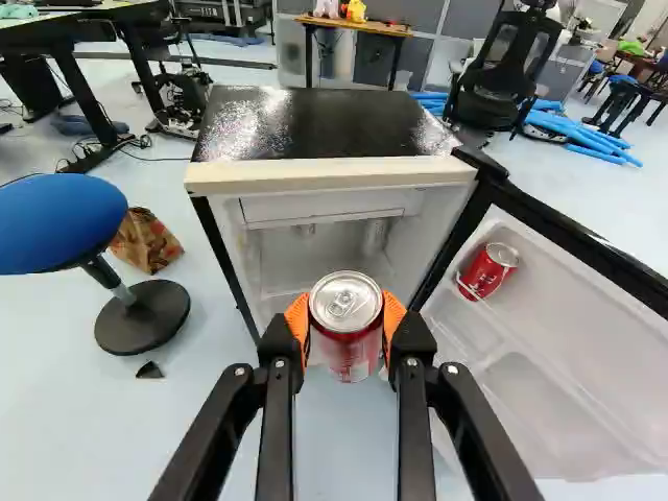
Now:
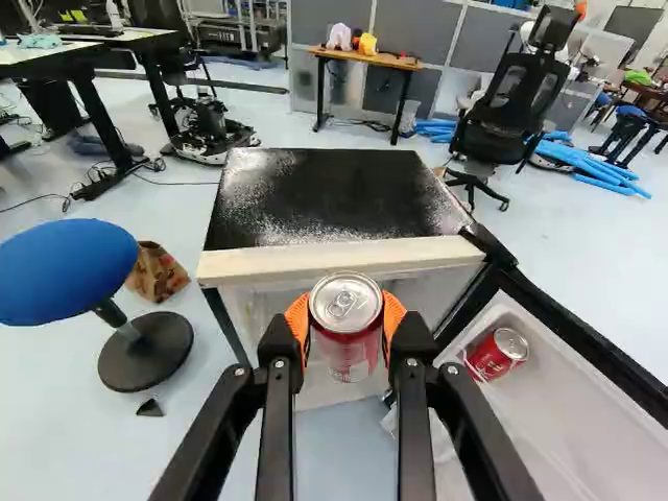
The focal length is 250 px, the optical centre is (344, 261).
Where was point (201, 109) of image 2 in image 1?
[186, 81]
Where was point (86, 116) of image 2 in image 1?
[67, 96]
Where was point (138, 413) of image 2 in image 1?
[137, 376]
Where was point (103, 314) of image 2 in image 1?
[96, 272]
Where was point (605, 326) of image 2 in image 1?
hidden
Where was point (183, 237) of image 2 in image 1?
[173, 208]
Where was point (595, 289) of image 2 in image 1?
hidden
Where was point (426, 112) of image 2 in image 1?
[418, 84]
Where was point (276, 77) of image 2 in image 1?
[262, 53]
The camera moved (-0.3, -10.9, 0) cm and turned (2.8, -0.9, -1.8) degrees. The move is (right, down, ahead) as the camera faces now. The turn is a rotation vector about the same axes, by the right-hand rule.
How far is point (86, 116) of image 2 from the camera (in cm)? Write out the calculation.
Same point in image 1: (67, 96)
Lens distortion: too large to triangulate
Depth by eye ~ 251.2 cm
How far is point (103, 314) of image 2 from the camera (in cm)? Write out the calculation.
Same point in image 1: (96, 272)
Lens distortion: small
With the camera's turn undone = (96, 272) rotated by (-2.8, 0.9, 1.8) degrees = (103, 276)
Disparity in y = 276 - 314 = -38 px
Pixels from centre = 276 - 261 = 15 px
Depth = (focal length * move down - pixels from centre * move ahead) / disparity = (250 * (-10.9) - 15 * 0) / (-38) = (-2725 - 0) / (-38) = -2725 / (-38) = 71.7 cm
